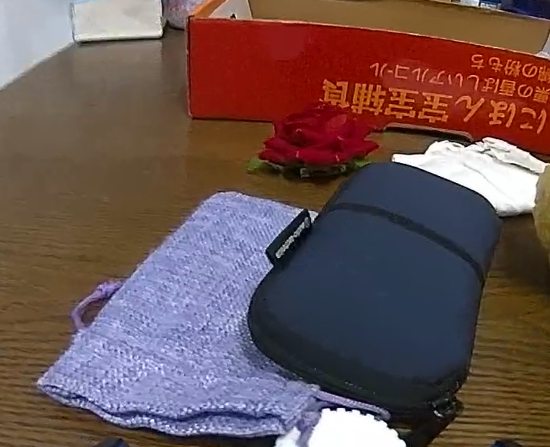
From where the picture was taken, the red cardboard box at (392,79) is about 34.8 centimetres away.
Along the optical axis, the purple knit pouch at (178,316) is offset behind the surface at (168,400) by 3.8 centimetres.
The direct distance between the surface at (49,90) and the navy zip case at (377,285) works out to 37.6 centimetres.
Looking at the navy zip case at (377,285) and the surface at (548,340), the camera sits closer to the navy zip case at (377,285).
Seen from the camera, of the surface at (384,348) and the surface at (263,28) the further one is the surface at (263,28).
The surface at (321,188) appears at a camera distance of 29.5 centimetres.
